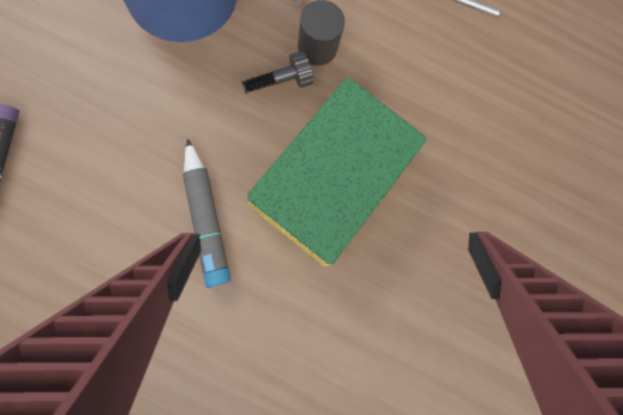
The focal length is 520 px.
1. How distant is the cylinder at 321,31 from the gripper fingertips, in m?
approx 0.218 meters
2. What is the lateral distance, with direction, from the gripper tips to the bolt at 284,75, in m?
Should be 0.034 meters to the left.
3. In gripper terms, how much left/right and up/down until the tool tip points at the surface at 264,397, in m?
Shift it 0.042 meters to the left and 0.175 meters down.
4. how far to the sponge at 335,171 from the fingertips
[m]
About 0.178 meters straight-line.
